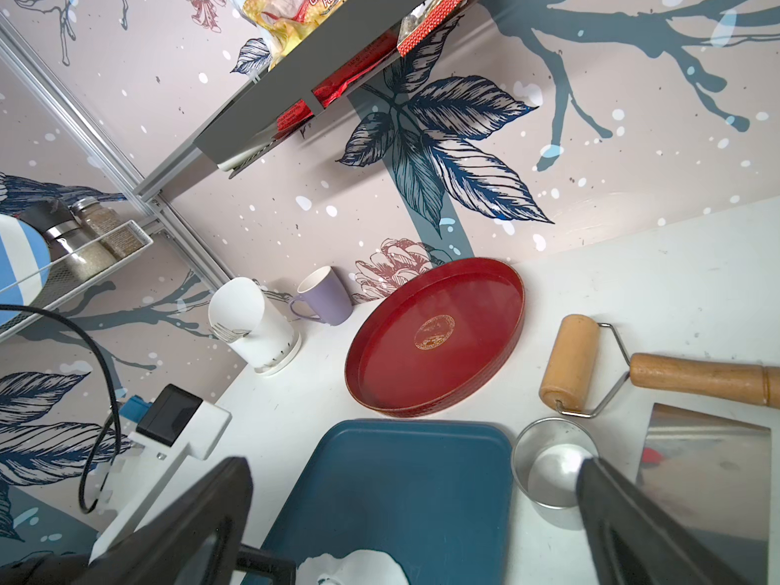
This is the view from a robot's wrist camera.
### If the wooden roller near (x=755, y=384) were nudged toward the picture's centre line, which way would it travel, right or left?
a) left
b) right
a) left

### As the camera sees it, are both 'the gripper isn't right of the wooden roller' and 'the wooden roller isn't left of the gripper' true?
a) no
b) yes
b) yes

